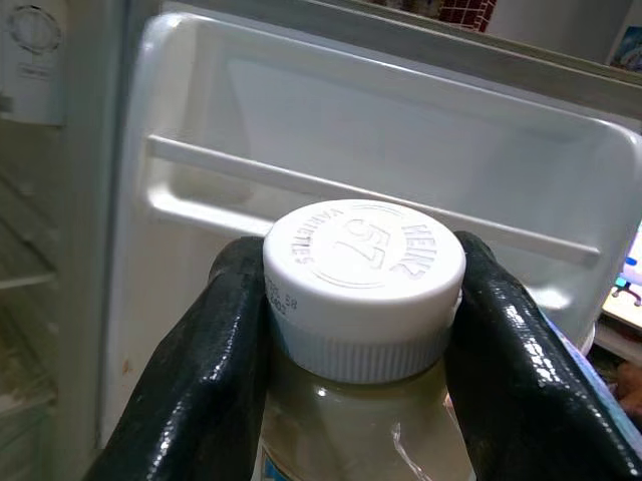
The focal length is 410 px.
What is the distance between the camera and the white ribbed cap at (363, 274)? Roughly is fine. About 7 centimeters.
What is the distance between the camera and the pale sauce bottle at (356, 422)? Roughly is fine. About 7 centimeters.
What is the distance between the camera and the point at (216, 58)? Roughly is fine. About 29 centimeters.
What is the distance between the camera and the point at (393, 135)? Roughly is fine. About 30 centimeters.
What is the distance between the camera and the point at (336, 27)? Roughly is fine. About 32 centimeters.
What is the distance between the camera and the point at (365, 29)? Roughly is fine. About 32 centimeters.
